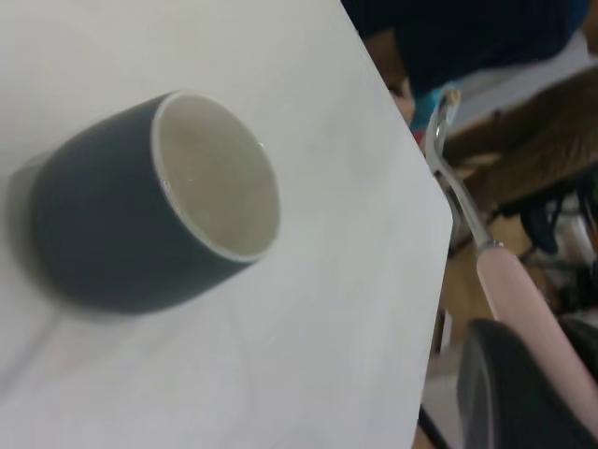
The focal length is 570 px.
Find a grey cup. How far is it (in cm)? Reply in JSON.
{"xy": [154, 205], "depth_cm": 21.9}
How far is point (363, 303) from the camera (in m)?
0.508
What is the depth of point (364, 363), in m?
0.475
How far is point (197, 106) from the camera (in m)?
0.257
